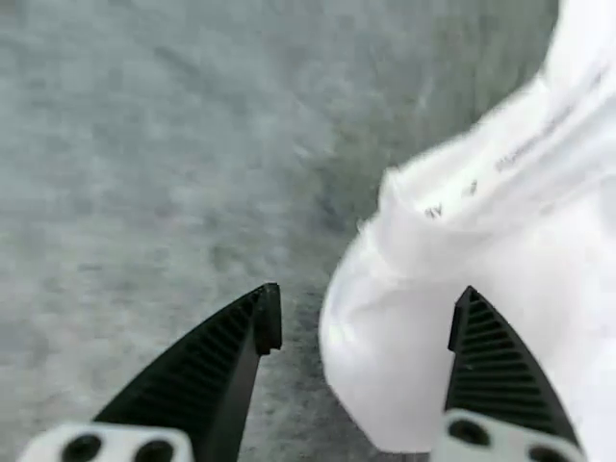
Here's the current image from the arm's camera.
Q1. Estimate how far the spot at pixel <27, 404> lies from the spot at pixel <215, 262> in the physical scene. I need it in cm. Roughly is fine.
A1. 9

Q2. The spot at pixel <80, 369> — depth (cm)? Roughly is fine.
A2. 16

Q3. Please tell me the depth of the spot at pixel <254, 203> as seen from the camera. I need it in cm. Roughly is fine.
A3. 15

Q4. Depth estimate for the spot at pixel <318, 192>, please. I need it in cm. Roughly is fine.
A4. 15

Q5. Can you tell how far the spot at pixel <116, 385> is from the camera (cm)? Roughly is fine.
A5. 16

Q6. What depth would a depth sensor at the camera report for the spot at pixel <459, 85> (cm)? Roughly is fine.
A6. 14

